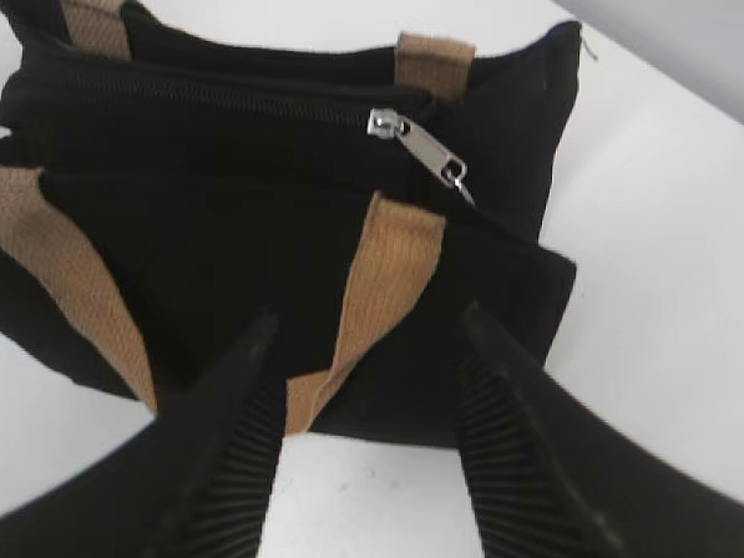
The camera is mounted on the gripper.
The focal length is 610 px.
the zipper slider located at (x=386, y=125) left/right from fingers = Right: 6 millimeters.
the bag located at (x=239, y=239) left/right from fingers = Left: 42 millimeters.
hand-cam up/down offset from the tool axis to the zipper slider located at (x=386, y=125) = Up: 28 millimeters.
